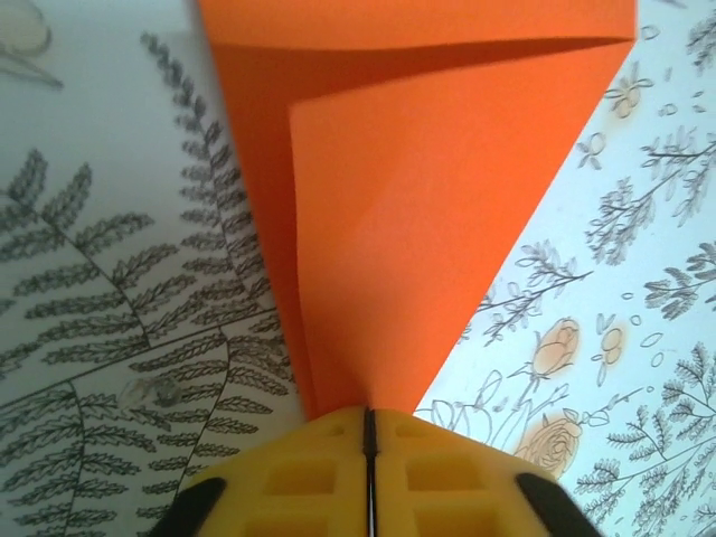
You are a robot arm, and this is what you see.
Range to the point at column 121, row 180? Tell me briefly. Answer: Roughly 2.7 inches from the viewpoint.
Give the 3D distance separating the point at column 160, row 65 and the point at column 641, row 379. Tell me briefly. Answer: 6.8 inches or so.
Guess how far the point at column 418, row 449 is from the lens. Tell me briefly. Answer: Maybe 2.8 inches.
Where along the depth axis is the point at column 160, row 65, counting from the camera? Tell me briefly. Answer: Its depth is about 2.6 inches.
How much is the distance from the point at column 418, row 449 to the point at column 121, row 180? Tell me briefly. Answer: The distance is about 2.5 inches.
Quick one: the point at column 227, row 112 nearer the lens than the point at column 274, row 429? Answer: Yes.
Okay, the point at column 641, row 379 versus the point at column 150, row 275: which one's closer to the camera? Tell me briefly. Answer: Should be the point at column 150, row 275.
